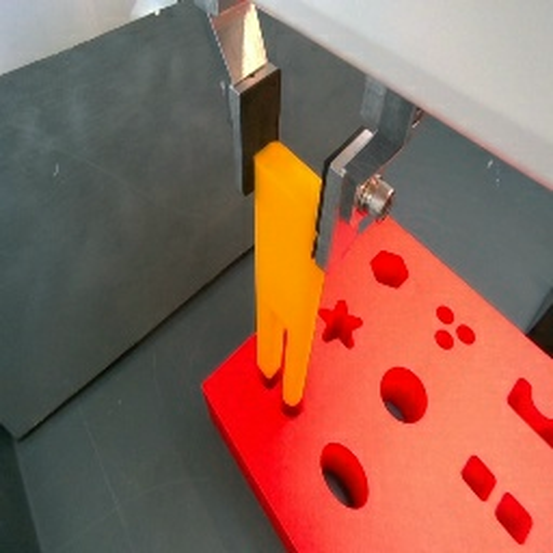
**Question:** Please tell me the depth of point x=178, y=55 as seen from the camera. Answer in centimetres. Return JSON.
**Answer:** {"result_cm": 33.6}

**Question:** What distance is point x=255, y=98 from the camera at (centimetres)? Return JSON.
**Answer:** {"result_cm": 13.0}

**Question:** What depth does the camera see point x=351, y=335 at (centimetres)? Return JSON.
**Answer:** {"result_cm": 29.1}

**Question:** What distance is point x=171, y=495 from the camera at (centimetres)? Return JSON.
**Answer:** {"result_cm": 27.4}

**Question:** How far into the scene is point x=266, y=122, counting from the camera (centimetres)? Return JSON.
**Answer:** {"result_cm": 13.9}

